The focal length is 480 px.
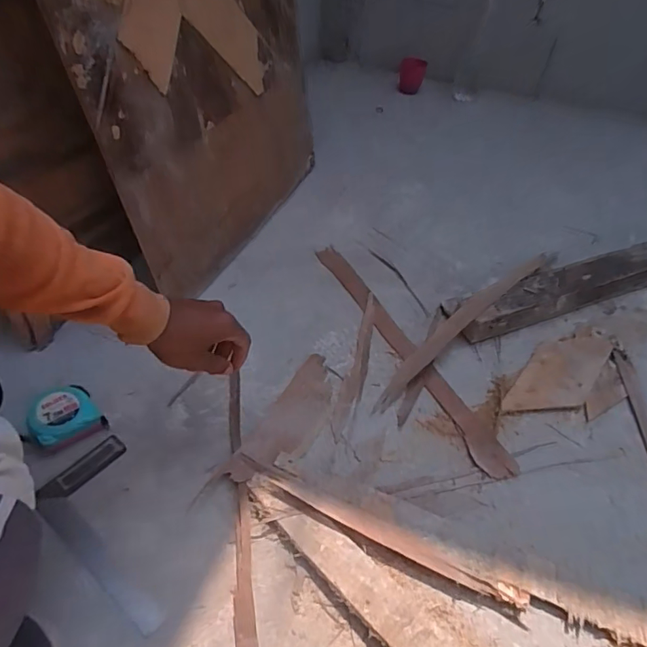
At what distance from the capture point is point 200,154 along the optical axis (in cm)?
77.1

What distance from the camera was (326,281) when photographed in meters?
0.90

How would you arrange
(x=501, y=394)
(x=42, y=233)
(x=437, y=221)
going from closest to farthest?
(x=42, y=233), (x=501, y=394), (x=437, y=221)

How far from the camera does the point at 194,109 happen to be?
0.74 meters

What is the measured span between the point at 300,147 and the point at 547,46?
3.166 ft

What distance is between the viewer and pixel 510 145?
1299mm

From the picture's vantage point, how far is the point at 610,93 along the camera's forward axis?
146.8cm

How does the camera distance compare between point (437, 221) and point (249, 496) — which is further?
point (437, 221)

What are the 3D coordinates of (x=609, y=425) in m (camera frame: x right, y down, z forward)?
(0.419, 0.149, 0.709)

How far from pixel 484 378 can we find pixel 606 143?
796mm

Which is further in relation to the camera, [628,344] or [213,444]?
[628,344]

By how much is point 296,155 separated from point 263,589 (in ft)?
2.79

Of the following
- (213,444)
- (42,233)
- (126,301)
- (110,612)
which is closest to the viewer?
(42,233)

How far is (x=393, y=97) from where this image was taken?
4.854 feet

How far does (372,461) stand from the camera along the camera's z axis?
2.137ft

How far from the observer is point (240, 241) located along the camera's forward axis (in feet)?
3.01

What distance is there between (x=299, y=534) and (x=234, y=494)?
9.4cm

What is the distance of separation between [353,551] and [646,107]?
1592 millimetres

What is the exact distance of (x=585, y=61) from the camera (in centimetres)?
145.3

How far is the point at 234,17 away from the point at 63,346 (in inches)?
23.18

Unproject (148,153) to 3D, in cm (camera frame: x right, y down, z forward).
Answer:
(-24.1, -23.5, 66.9)

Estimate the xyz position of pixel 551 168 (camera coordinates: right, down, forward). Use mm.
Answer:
(557, -379, 1184)

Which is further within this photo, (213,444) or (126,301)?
(213,444)
